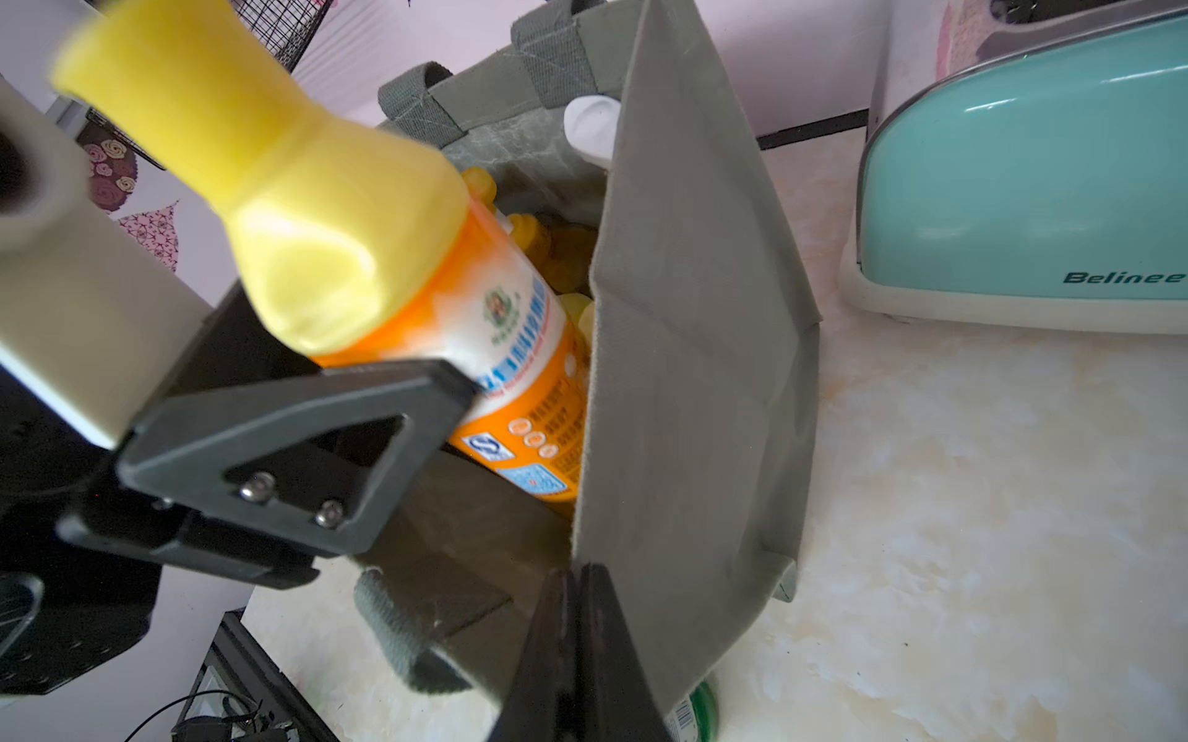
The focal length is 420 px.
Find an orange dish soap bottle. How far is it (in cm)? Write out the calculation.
Location: (381, 266)
Opposite edges: (275, 336), (413, 140)
Span in pixels = √((413 − 275)² + (336 − 140)²) = 240 px
Real span ≈ 5.0 cm
Depth = focal length × real span ÷ span in pixels = 420 × 5.0 ÷ 240 = 8.8 cm
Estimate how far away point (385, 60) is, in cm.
56.4
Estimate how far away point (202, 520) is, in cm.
12.4
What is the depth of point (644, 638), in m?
0.132
